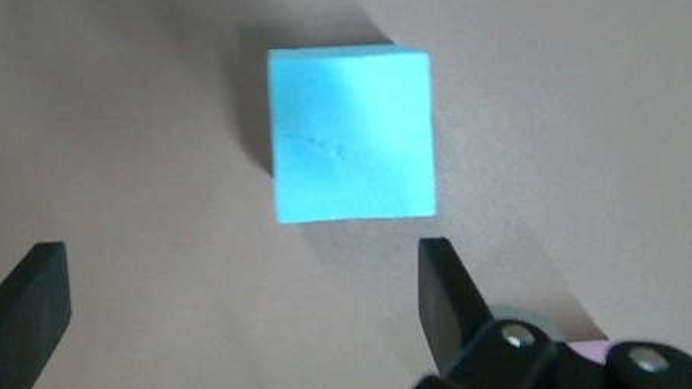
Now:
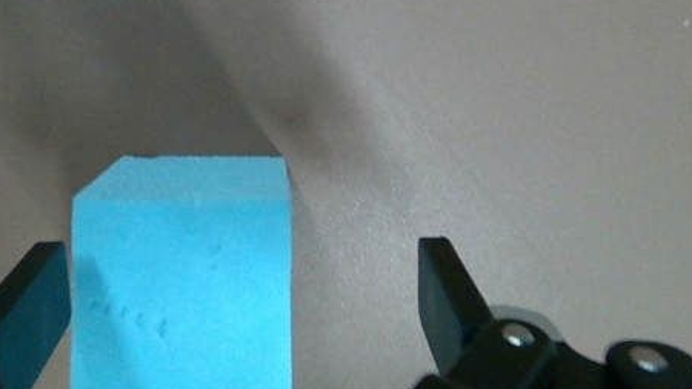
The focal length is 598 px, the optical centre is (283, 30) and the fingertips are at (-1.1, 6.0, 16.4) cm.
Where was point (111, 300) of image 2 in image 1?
[302, 132]
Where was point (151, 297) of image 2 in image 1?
[331, 129]
